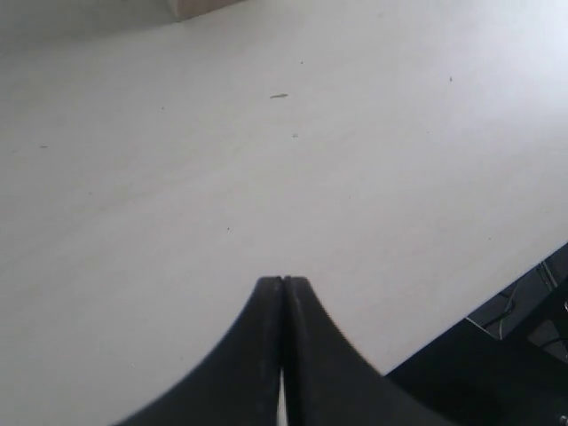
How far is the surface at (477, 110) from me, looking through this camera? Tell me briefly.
The camera is separated from the surface at (477, 110) by 37.5 centimetres.
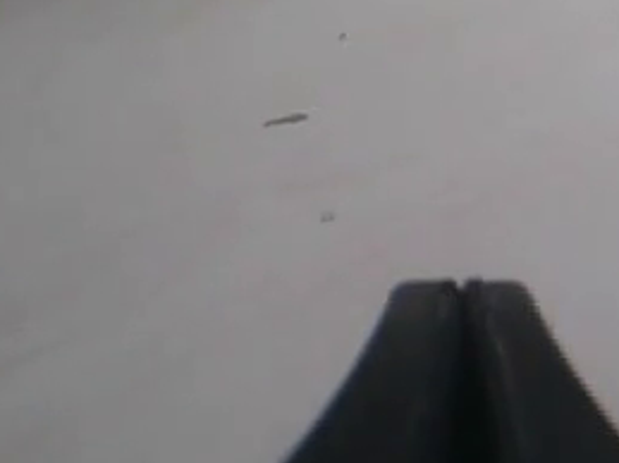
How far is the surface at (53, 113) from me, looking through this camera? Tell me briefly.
The camera is separated from the surface at (53, 113) by 35.0 centimetres.
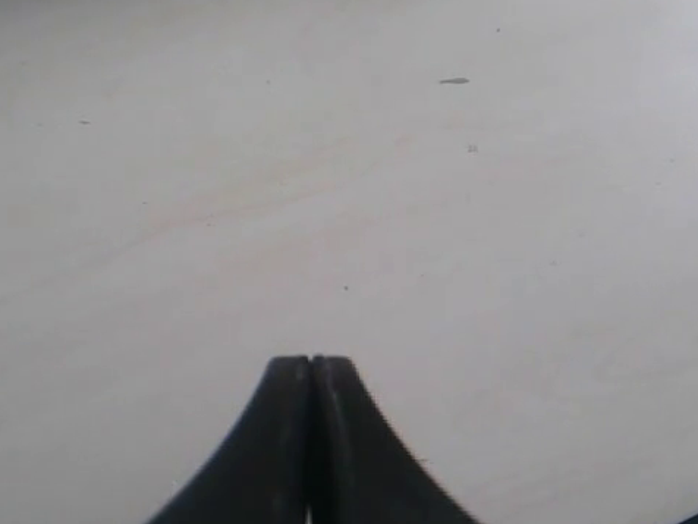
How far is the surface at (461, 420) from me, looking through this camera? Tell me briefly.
The camera is separated from the surface at (461, 420) by 31.5 centimetres.
